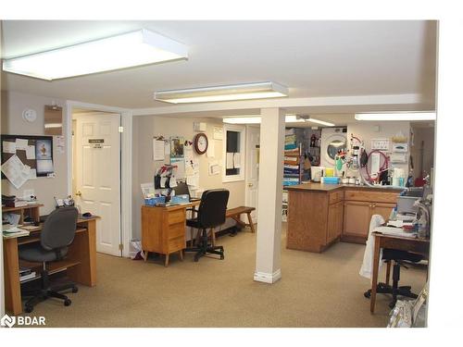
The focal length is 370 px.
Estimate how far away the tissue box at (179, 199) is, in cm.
532.4
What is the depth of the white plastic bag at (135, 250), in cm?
522.7
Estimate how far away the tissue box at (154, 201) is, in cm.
509.0
